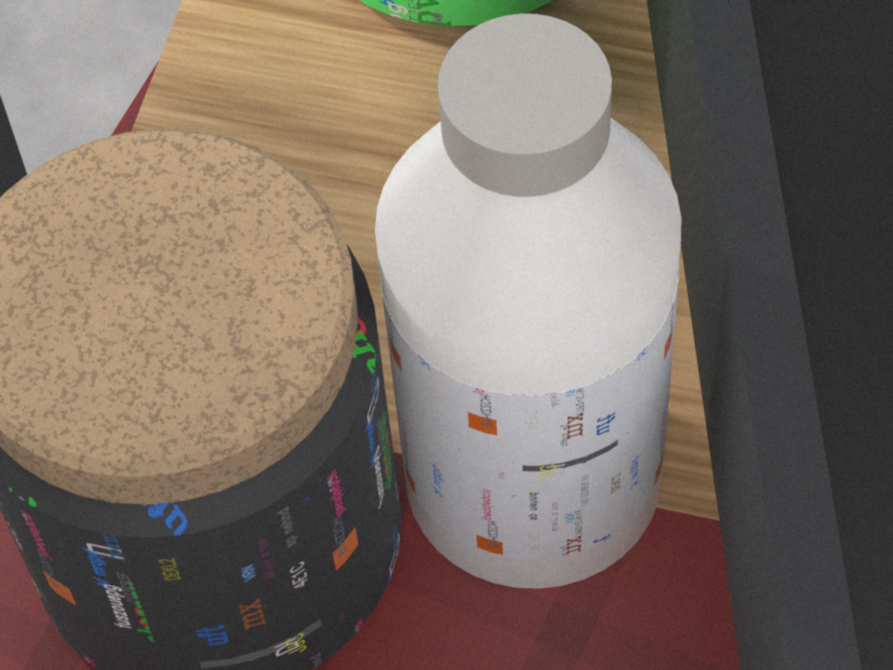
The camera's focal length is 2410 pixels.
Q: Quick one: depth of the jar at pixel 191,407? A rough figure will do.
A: About 43 cm.
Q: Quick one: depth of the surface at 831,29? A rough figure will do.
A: About 60 cm.
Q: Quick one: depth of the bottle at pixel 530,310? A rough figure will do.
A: About 44 cm.
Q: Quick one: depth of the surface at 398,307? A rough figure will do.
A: About 45 cm.
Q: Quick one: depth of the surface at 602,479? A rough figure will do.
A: About 49 cm.
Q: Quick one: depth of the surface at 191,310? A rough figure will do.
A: About 44 cm.
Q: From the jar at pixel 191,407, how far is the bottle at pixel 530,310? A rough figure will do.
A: About 6 cm apart.
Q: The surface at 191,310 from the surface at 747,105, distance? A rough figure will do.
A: Somewhere around 13 cm.
